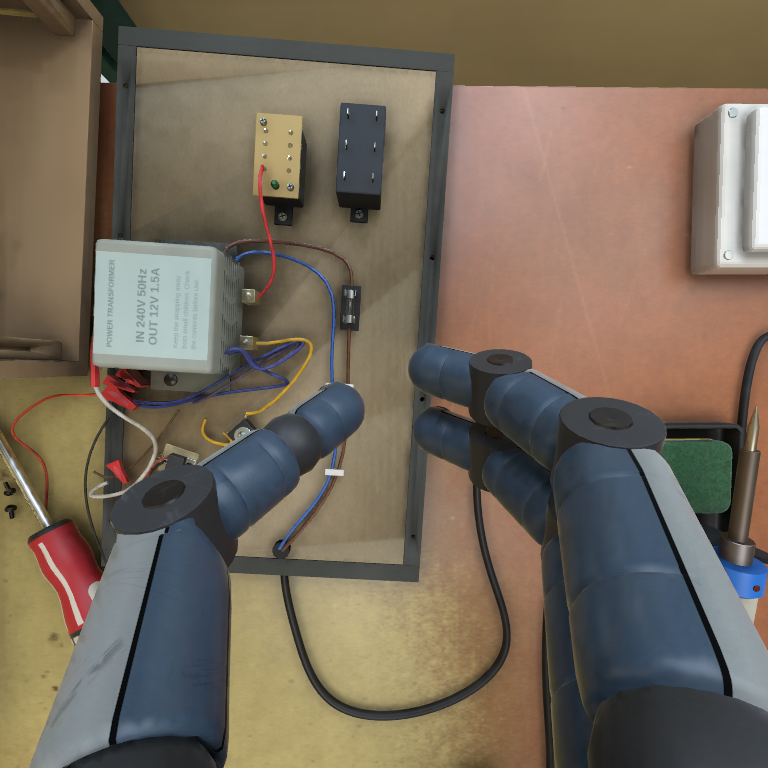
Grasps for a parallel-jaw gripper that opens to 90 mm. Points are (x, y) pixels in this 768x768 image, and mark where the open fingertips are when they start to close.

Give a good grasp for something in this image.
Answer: [[320, 168], [400, 171]]

